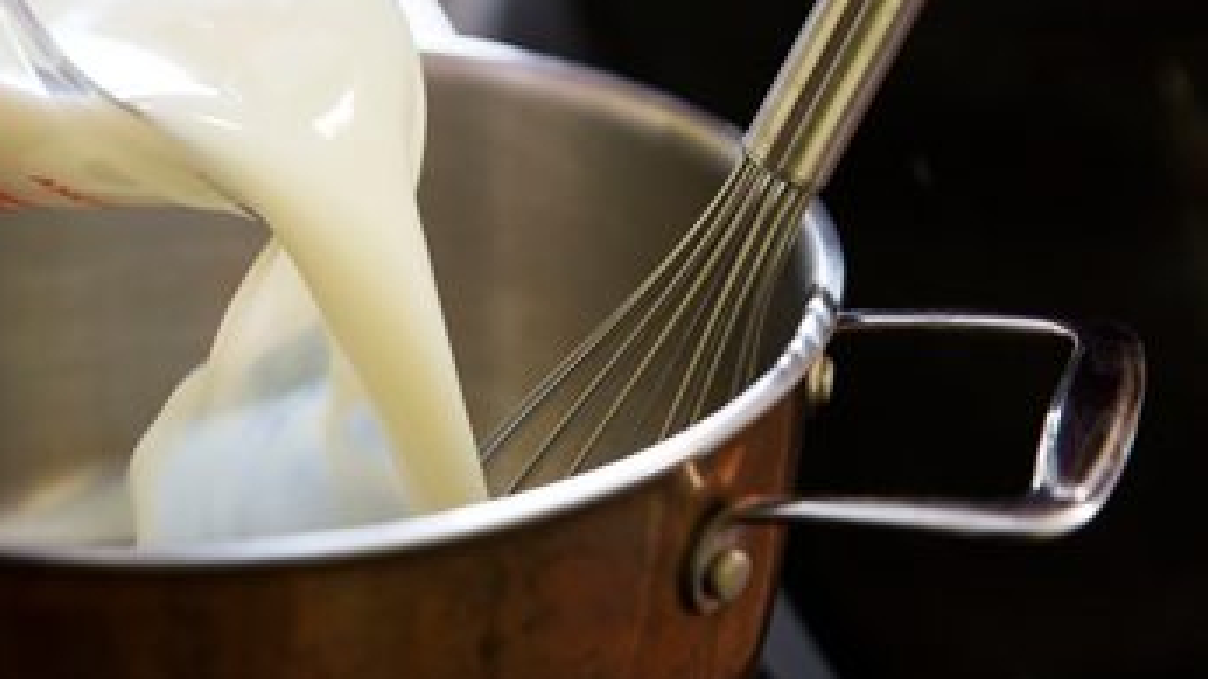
1. Depth-wise, which is further back, the pot rim or the wire whisk?
The wire whisk.
2. Before I go further, how long is the pot handle near [1055, 470] in m?
~0.092m.
3. the depth at the pot handle near [1055, 470] in m?
~0.716m.
